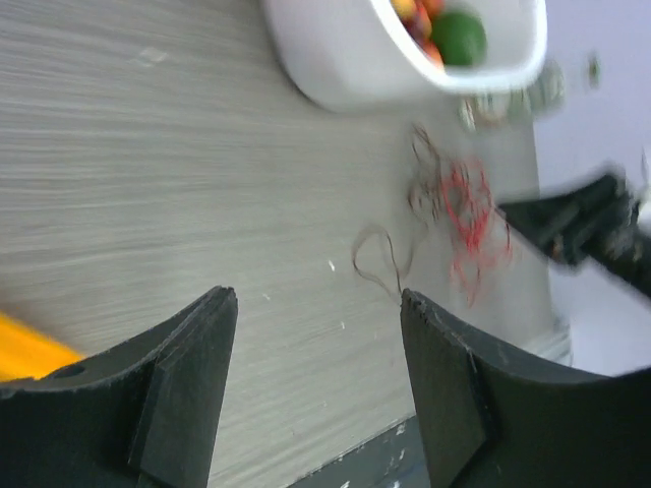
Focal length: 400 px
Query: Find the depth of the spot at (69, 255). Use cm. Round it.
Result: 26 cm.
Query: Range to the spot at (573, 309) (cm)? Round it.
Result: 75 cm.
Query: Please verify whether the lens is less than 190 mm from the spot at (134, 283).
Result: Nope.
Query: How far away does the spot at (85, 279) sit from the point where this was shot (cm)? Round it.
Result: 27 cm.
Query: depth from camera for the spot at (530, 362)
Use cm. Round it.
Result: 8 cm.
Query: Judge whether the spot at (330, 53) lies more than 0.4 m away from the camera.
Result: Nope.
